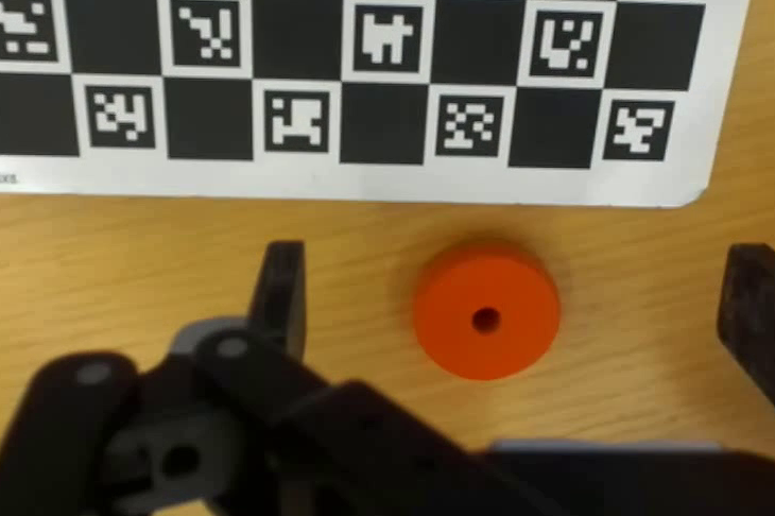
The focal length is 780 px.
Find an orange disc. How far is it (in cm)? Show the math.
Pixel: (486, 299)
Opposite edges: (414, 311), (560, 311)
Apparent span = 560 − 414 = 146 px
True span ≈ 3.7 cm
Distance = focal length × true span / apparent span = 780 × 3.7 / 146 = 19.8 cm
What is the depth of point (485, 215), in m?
0.20
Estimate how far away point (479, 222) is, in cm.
19.7
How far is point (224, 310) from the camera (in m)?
0.20
